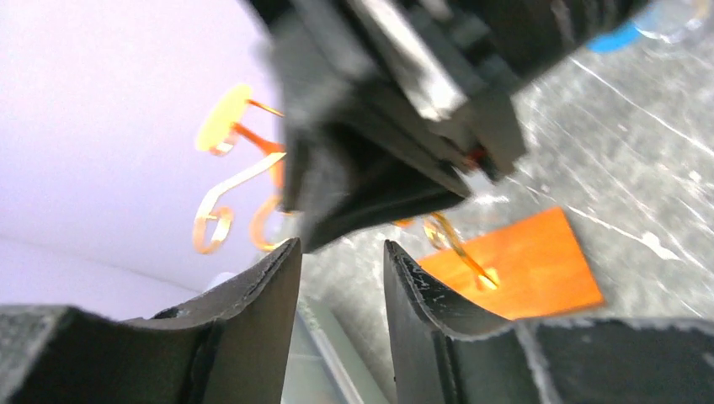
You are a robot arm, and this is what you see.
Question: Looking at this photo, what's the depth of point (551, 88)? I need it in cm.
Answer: 52.0

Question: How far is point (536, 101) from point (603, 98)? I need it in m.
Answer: 0.084

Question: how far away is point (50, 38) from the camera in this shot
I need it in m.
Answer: 0.508

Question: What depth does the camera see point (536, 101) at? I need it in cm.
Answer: 52.7

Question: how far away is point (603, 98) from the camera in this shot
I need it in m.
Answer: 0.466

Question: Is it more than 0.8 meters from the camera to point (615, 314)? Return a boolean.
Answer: false

